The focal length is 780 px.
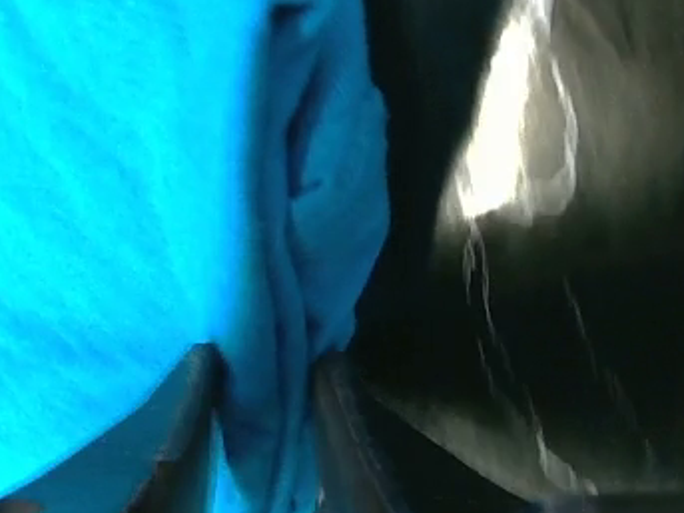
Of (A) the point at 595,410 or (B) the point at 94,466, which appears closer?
(B) the point at 94,466

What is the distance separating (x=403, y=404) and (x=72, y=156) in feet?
0.253

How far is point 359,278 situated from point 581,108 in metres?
0.045

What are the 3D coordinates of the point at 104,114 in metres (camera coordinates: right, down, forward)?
(-0.042, -0.025, 0.134)

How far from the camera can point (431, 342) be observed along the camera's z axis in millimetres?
138

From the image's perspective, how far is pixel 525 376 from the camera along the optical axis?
0.422 feet

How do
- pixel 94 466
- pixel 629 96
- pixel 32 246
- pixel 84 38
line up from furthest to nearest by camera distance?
pixel 32 246, pixel 84 38, pixel 629 96, pixel 94 466

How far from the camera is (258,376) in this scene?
0.131 m

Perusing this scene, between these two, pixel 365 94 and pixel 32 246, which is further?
pixel 32 246

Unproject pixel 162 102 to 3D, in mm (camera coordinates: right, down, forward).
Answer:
(-29, -25, 124)

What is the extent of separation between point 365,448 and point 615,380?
0.045 m

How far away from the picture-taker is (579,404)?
0.125m

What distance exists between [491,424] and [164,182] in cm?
6.9

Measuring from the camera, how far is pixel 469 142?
12.2 centimetres

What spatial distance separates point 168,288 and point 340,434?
5.0 centimetres

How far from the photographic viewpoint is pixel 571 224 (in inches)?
4.59

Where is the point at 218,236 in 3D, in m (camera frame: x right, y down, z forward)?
(-0.020, -0.003, 0.124)

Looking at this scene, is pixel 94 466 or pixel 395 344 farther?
pixel 395 344

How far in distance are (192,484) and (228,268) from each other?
0.114 ft

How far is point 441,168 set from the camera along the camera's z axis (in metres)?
0.126

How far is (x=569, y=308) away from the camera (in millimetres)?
121

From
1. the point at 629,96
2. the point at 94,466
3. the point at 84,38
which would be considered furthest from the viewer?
the point at 84,38

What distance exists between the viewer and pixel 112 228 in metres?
0.144
